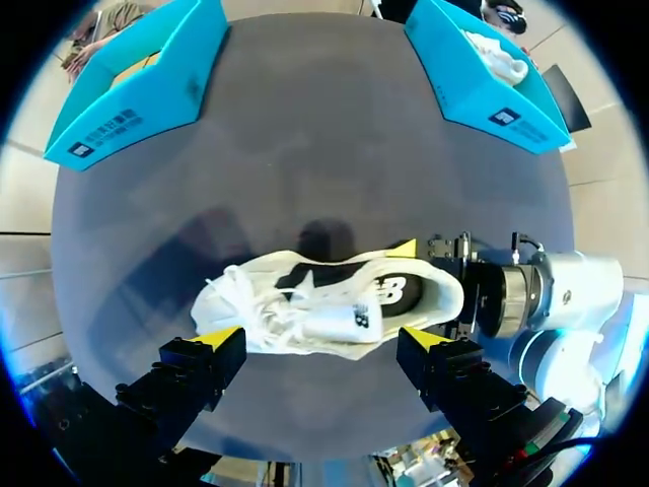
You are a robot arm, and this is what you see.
Compute the depth of pixel (300, 118) in camera coordinates.
roughly 26.1cm
Is it pixel (354, 290) or pixel (321, 402) that's closer to the camera?
pixel (354, 290)
How far off is pixel (373, 146) from whoever took this picture?
roughly 27.0cm
Measure the straight-line distance from pixel (373, 146) to pixel (300, 118).
roughly 11.0cm
